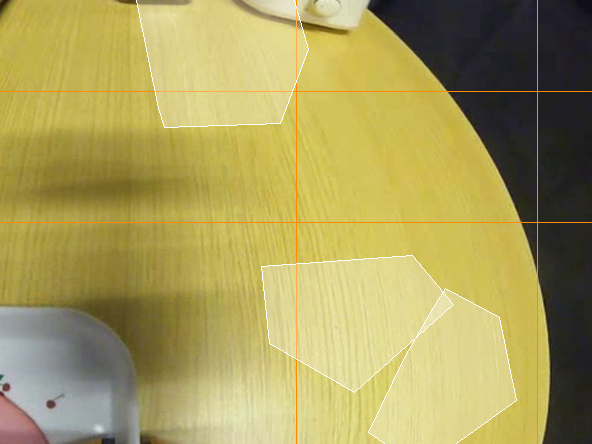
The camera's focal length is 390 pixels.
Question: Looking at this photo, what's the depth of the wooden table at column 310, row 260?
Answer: 7.9 in

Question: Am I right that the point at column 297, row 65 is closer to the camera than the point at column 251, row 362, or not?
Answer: no

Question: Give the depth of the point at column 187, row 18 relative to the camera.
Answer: 11.3 in

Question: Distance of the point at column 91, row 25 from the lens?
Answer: 9.8 in

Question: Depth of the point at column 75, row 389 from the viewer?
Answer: 4.9 in

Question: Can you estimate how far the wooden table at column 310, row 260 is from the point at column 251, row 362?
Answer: 2.6 in

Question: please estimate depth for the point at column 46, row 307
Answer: 5.1 in

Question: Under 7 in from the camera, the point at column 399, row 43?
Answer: no

